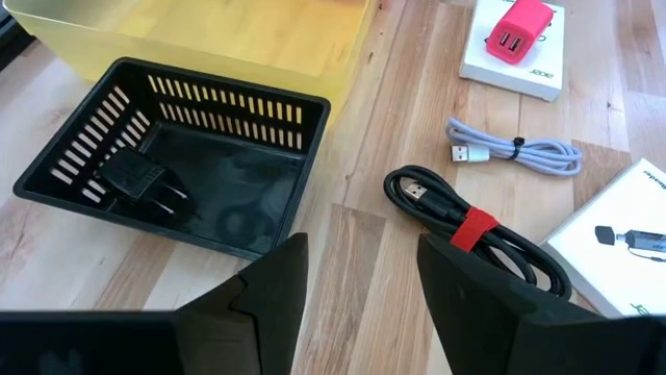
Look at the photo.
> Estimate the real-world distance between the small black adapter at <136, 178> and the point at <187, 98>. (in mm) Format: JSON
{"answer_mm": 69}
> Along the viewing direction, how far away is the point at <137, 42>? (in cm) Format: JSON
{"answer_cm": 22.3}
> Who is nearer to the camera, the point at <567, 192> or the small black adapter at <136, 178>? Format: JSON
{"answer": "small black adapter at <136, 178>"}
